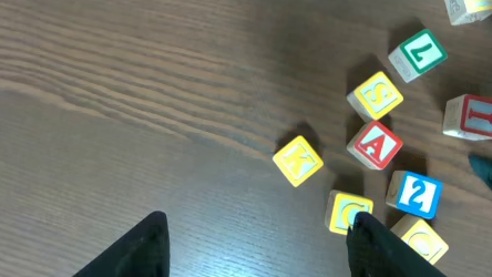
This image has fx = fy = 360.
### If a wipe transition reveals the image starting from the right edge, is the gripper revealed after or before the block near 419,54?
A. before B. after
B.

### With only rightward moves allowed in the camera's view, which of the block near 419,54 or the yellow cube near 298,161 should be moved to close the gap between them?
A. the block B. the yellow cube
B.

